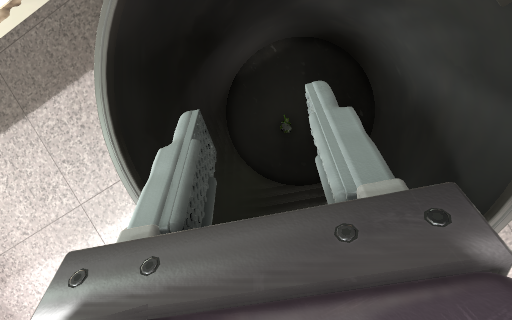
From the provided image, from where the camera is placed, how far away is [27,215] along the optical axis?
109.2cm

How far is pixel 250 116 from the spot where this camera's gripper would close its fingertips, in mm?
331

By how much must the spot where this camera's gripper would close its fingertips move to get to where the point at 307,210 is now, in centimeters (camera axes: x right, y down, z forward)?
(1.1, 3.2, -8.5)

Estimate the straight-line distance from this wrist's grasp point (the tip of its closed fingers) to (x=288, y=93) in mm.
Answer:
331

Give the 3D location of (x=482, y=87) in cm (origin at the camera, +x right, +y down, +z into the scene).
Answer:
(15.4, -4.9, 20.1)

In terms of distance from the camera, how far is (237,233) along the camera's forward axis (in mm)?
67

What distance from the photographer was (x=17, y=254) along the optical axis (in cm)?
111.3

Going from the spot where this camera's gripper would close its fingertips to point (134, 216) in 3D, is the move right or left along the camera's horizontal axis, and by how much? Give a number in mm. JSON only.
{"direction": "left", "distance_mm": 40}

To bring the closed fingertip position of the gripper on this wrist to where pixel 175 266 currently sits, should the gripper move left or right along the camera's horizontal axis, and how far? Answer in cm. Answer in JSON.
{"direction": "left", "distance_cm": 1.8}

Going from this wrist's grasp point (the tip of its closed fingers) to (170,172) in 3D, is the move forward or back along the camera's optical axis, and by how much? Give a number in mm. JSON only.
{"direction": "back", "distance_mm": 43}

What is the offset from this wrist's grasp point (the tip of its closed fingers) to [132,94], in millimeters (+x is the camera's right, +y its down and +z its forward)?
(-83, -23, 45)

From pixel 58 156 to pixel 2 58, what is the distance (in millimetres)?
393

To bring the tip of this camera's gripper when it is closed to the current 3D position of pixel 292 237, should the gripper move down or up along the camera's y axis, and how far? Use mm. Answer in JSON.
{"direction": "down", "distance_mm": 37}

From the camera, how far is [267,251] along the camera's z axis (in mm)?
61

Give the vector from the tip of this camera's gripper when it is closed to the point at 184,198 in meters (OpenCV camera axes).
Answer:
(-0.025, 0.033, -0.053)

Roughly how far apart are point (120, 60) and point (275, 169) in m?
0.33

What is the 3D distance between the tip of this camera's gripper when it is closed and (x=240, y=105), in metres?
0.34

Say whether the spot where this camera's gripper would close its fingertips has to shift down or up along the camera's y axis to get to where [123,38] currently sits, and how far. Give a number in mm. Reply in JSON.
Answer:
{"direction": "up", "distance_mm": 53}

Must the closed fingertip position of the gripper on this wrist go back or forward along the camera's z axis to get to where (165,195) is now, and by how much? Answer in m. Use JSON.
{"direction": "back", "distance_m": 0.053}

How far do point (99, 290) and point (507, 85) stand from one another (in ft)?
0.75
